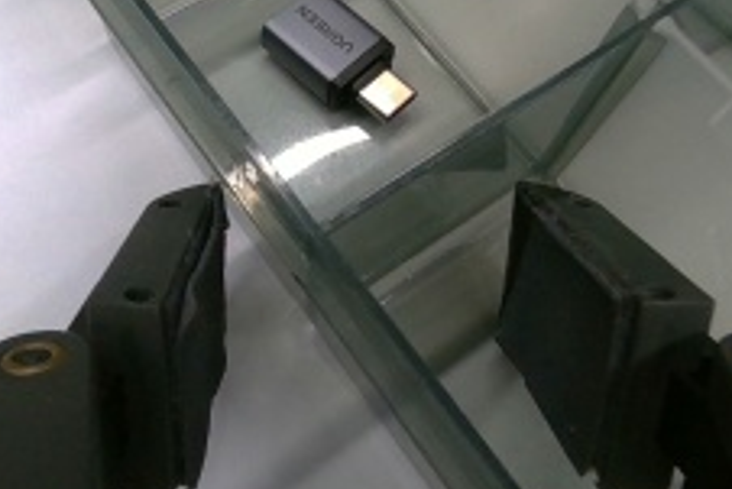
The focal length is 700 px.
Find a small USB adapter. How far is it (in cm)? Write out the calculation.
Location: (322, 40)
Edges: (286, 11), (401, 110)
Apparent size = sqrt((401 - 286)^2 + (110 - 11)^2) = 152 px
True size ≈ 2.6 cm
Depth = focal length * true size / apparent size = 700 * 2.6 / 152 = 12.0 cm
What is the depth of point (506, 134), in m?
0.075
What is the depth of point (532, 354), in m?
0.083
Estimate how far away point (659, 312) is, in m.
0.062
